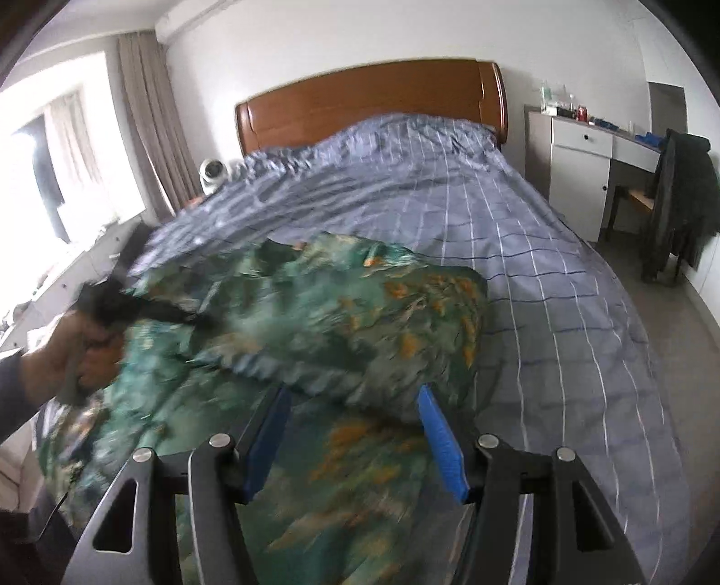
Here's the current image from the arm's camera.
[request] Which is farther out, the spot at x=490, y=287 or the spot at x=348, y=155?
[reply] spot at x=348, y=155
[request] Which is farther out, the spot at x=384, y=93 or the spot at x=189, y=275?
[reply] spot at x=384, y=93
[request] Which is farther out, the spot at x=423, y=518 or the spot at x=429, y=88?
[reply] spot at x=429, y=88
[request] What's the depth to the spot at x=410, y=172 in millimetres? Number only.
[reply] 927
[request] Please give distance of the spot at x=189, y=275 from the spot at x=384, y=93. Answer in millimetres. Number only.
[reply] 1533
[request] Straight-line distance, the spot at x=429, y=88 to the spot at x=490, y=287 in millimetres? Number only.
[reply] 1535
